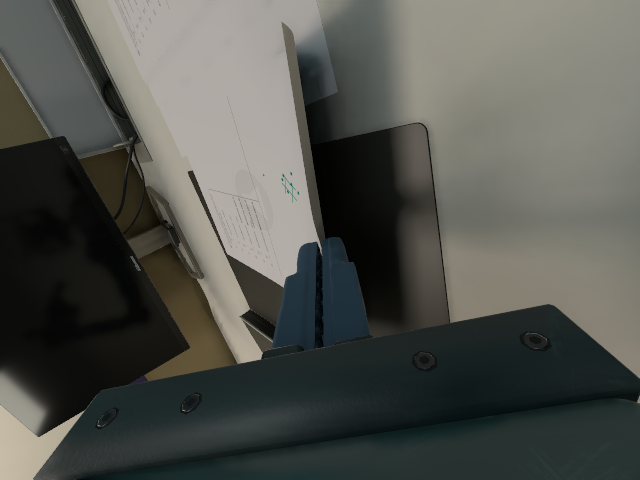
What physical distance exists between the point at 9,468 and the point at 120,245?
1790mm

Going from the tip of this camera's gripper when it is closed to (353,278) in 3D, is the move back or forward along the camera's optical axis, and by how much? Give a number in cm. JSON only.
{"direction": "back", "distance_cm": 4.4}

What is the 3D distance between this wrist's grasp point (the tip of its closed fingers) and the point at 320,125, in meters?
0.079

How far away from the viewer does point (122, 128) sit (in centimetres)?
54.9

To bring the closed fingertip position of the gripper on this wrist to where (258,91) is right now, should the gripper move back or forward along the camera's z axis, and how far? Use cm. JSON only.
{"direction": "forward", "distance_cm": 4.0}

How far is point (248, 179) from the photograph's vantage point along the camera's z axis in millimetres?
261

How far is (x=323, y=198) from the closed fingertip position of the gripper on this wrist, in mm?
56

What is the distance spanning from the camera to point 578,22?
0.257 feet

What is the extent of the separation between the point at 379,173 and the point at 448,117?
0.144ft

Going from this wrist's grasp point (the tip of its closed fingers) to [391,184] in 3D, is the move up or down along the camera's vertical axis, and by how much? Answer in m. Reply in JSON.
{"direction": "up", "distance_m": 0.038}

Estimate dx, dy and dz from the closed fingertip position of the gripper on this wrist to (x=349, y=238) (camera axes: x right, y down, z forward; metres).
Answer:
(0.018, -0.010, 0.041)

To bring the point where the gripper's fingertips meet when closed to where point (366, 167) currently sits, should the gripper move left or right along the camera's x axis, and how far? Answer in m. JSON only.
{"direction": "right", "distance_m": 0.024}

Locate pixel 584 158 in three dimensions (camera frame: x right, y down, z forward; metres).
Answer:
(0.086, -0.027, 0.090)

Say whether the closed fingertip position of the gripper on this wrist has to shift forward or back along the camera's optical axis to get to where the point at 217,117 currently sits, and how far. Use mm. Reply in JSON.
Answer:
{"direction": "forward", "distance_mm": 98}

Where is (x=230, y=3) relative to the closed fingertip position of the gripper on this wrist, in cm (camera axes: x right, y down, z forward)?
(-5.8, -15.6, 2.1)

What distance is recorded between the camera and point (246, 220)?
12.14 inches

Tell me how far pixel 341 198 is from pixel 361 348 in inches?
5.11

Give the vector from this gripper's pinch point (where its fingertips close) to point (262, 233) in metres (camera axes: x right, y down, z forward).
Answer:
(-0.063, -0.016, 0.141)

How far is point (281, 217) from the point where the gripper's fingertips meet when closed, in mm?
106

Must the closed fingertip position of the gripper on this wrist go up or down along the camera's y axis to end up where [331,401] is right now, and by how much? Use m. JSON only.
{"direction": "down", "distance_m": 0.022}
